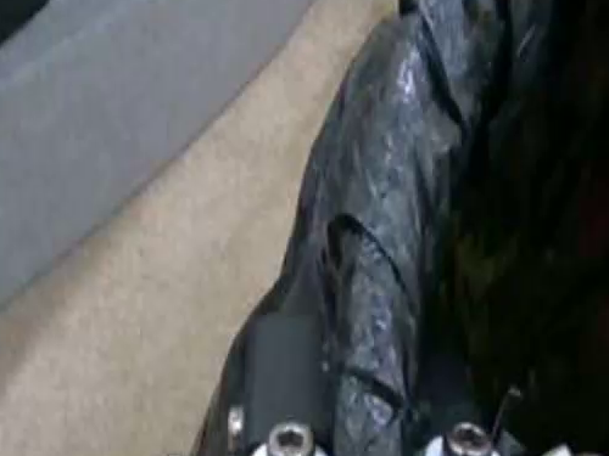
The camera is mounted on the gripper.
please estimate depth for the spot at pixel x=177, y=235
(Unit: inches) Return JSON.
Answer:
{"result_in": 25.6}
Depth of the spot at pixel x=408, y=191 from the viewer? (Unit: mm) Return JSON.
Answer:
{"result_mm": 133}
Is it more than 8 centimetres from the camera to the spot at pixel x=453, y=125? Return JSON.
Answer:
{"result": true}
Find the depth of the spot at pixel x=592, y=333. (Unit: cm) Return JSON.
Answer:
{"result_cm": 23.4}
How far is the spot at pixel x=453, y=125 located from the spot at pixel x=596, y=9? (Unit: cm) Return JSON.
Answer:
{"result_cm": 7.5}
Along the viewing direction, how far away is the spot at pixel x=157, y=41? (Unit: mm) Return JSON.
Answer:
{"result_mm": 616}
